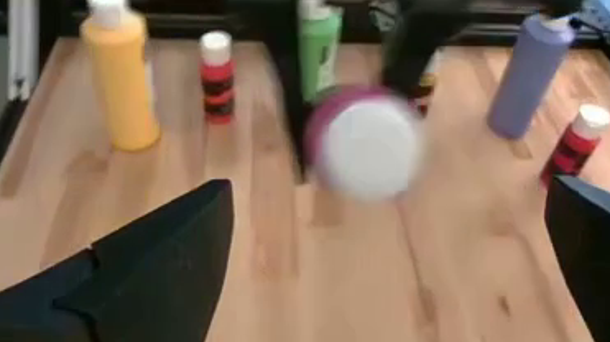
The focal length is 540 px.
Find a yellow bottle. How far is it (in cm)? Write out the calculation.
Pixel: (115, 27)
Edges: (96, 73), (148, 66)
Size in the image = sqrt((148 - 96)^2 + (73 - 66)^2) = 52 px
True size ≈ 4.3 cm
Depth = focal length * true size / size in the image = 540 * 4.3 / 52 = 44.7 cm
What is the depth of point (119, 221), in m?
0.469
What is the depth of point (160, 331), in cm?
7.5
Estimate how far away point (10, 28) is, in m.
0.562
